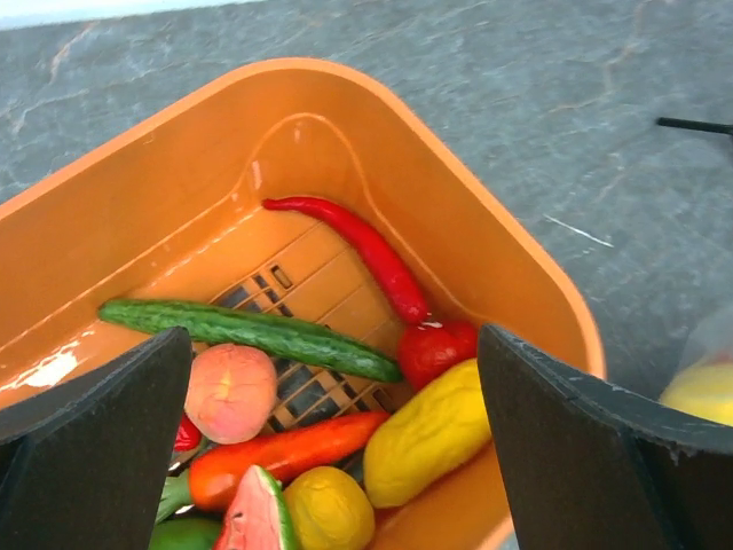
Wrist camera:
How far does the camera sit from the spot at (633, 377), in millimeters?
about 436 mm

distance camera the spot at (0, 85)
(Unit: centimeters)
about 43.4 cm

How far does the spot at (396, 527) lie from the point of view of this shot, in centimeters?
about 30.5 cm

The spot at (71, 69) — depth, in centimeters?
about 44.9 cm

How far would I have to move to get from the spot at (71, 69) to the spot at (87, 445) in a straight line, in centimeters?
about 48.5 cm

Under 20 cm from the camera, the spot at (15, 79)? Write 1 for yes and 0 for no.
0

